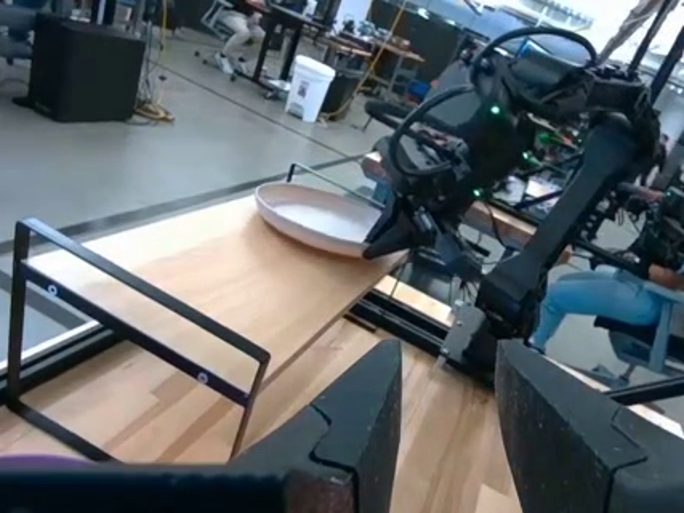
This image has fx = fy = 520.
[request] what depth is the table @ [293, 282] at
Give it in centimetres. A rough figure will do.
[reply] The depth is 50 cm.
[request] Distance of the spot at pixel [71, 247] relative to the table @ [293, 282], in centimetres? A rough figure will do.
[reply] My estimate is 19 cm.
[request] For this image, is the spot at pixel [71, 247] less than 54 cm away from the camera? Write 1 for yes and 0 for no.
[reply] 1
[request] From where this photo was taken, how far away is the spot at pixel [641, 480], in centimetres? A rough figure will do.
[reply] Approximately 5 cm.
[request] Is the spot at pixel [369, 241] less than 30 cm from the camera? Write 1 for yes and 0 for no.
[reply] 0
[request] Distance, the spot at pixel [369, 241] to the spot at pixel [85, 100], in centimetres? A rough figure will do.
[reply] That's roughly 366 cm.
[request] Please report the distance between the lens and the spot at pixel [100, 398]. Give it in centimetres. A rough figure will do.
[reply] Around 50 cm.
